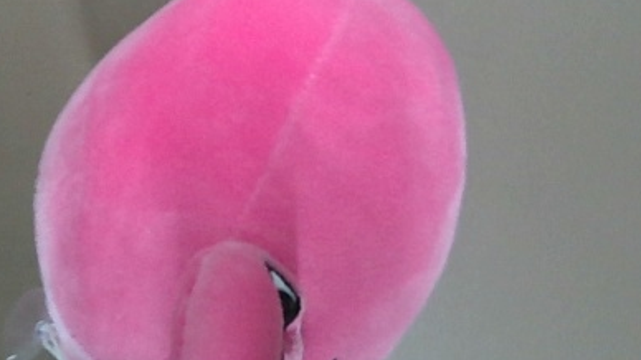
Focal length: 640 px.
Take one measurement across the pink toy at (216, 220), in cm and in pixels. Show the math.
Actual span: about 12.1 cm
Opposite edges: (64, 110), (391, 348)
Span in the image = sqrt((391 - 64)^2 + (348 - 110)^2) = 404 px
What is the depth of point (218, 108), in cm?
17.3
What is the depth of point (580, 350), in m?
0.37
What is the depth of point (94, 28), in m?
0.32
